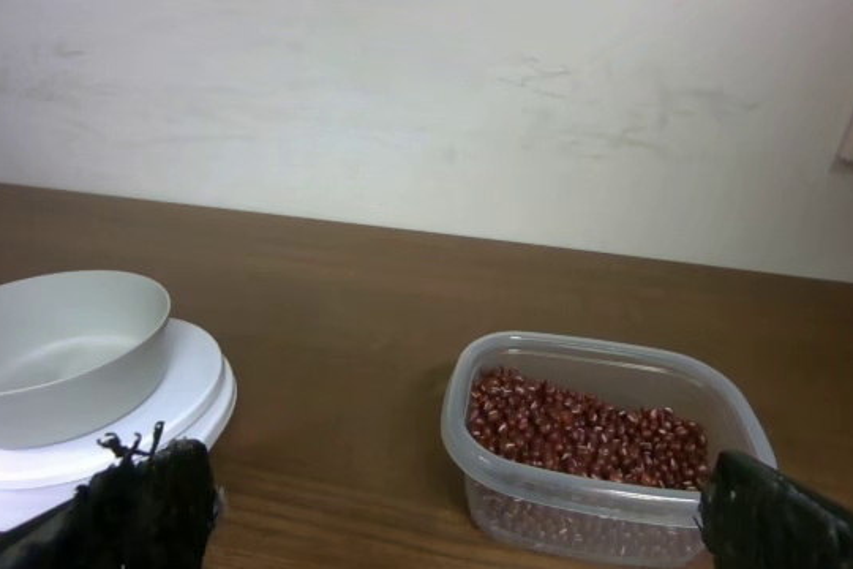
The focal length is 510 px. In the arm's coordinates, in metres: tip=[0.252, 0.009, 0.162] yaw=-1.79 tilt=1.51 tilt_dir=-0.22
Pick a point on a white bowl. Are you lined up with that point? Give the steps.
White bowl: at (65, 362)
Where the gripper would land if lowered vertically: below the image
Offset right in the image ≈ -0.243 m
Offset up in the image ≈ 0.184 m
Image right, in the arm's axes = (cos(yaw), sin(yaw)) = (cos(-1.79), sin(-1.79)) = (-0.217, -0.976)
Image up, in the arm's axes = (-sin(yaw), cos(yaw)) = (0.976, -0.217)
Move = offset right · image right + offset up · image up = -0.243 · (-0.217, -0.976) + 0.184 · (0.976, -0.217) = (0.232, 0.197) m
Target = tip + move = (0.252, 0.009) + (0.232, 0.197) = (0.484, 0.206) m
Length of the move = √(0.232² + 0.197²) = 0.304 m
Lined up (within 0.02 m)? 0.304 ≥ 0.02, so no
